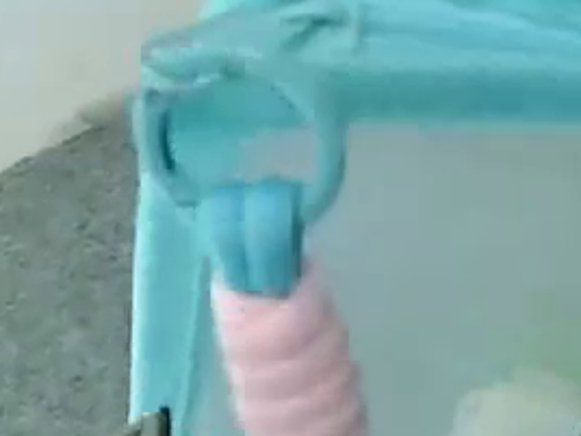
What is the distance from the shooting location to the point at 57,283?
40.8 centimetres

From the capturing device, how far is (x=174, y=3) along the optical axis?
1.578ft

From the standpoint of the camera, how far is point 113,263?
40.7 centimetres

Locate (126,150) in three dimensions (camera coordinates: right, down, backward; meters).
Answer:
(-0.076, -0.031, -0.457)

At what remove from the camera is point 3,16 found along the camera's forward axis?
449 mm

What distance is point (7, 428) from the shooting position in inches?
14.23

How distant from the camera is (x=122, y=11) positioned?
472 mm

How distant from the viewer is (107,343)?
37.7 cm

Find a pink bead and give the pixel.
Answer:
[289,398]

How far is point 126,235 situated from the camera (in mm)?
418
